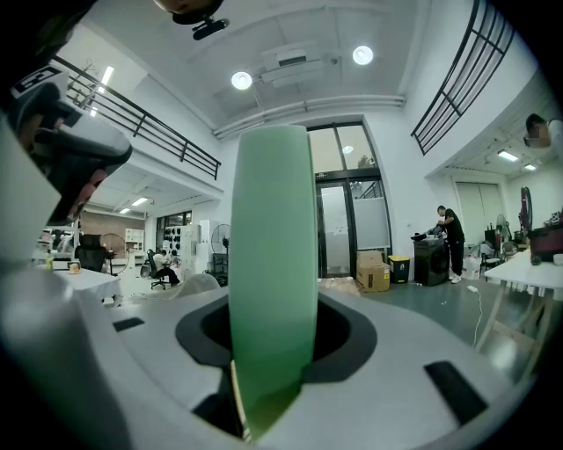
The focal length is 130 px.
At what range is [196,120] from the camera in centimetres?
299.6

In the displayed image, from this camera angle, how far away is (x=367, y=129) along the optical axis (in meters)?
2.820

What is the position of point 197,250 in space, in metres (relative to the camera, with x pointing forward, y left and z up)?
(3.167, 2.233, -0.765)

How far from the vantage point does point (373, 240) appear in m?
2.704

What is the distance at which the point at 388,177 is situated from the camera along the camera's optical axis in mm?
2444

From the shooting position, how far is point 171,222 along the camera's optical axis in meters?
4.725

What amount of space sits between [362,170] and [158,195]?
5.924m

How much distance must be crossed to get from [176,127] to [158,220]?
487.0 centimetres

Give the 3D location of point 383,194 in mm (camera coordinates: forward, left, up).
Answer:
(2698, -2477, 647)

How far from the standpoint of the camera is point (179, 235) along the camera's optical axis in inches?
173.24

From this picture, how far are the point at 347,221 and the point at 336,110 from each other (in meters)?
3.142

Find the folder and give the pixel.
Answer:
[271, 263]

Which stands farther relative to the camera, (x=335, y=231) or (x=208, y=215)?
(x=208, y=215)

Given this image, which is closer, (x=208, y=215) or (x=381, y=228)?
(x=381, y=228)

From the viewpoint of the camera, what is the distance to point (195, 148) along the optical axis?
2993 millimetres

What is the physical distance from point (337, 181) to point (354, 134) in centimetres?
166.4

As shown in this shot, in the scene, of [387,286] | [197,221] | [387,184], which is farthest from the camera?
[197,221]

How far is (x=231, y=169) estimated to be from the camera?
3.745 metres
